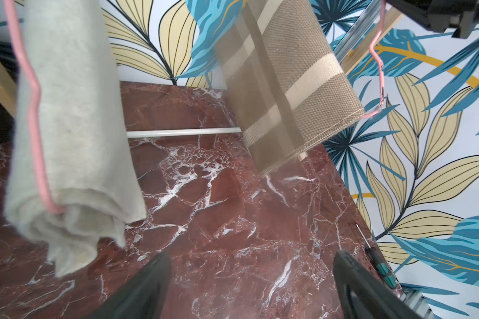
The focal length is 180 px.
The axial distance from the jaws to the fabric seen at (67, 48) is 12.4 cm.
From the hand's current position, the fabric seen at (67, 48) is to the left.
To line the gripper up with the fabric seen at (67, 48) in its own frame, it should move 16.4 cm to the left and 9.7 cm up.
